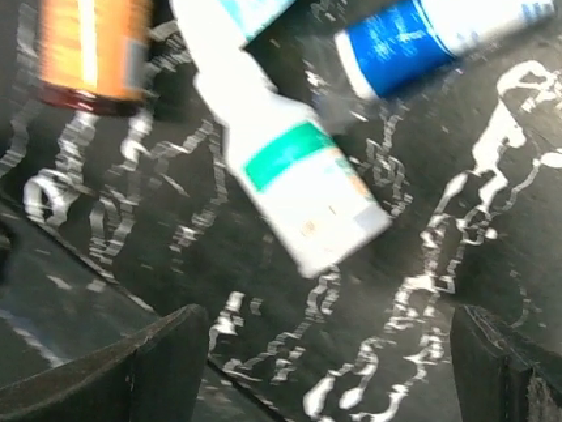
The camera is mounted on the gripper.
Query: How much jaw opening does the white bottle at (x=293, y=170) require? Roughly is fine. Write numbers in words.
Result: Four centimetres.
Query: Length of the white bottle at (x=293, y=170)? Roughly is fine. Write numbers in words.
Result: Ten centimetres.
